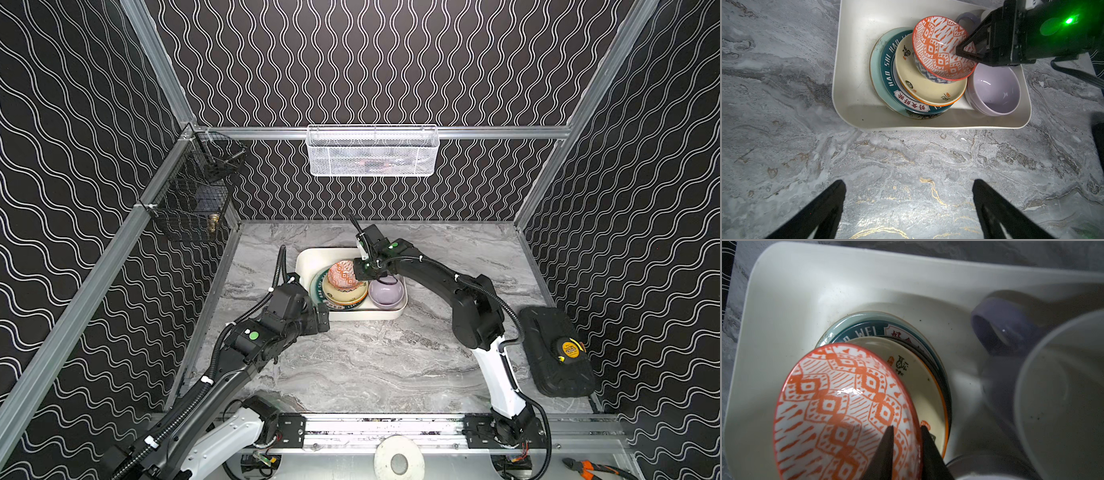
Comparing the plastic bin at (804, 293) and the orange-patterned bowl at (837, 406), the more distant object is the plastic bin.
Comparing the spot at pixel (776, 340) and the spot at pixel (979, 370), the more distant object is the spot at pixel (776, 340).
Comparing the spot at pixel (1017, 373) and the spot at pixel (878, 295), the more distant object is the spot at pixel (878, 295).
